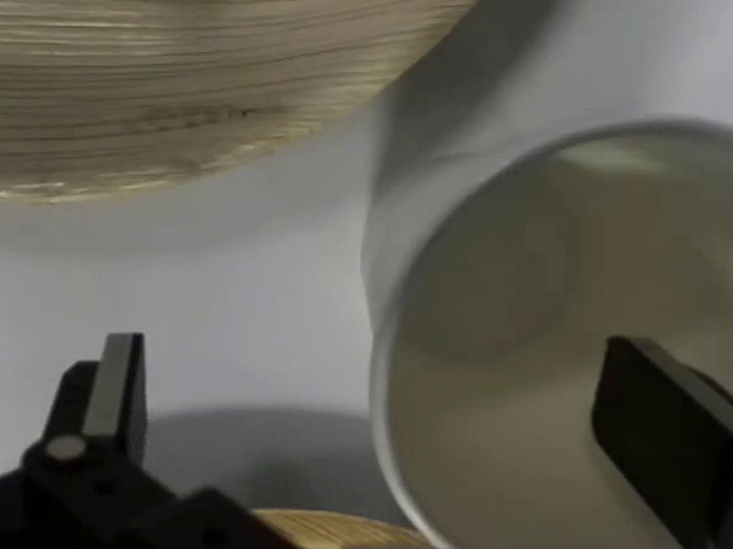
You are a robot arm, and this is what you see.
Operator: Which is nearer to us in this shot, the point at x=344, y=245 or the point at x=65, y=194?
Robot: point at x=65, y=194
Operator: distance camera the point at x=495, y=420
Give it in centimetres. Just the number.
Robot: 21.9
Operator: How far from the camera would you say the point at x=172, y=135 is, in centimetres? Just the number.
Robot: 18.5
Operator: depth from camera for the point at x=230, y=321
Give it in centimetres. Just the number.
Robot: 21.8
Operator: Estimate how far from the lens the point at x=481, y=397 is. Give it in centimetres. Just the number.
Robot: 22.3
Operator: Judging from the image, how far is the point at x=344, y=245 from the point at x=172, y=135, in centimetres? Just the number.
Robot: 5.6
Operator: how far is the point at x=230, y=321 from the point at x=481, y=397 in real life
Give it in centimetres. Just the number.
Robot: 6.7
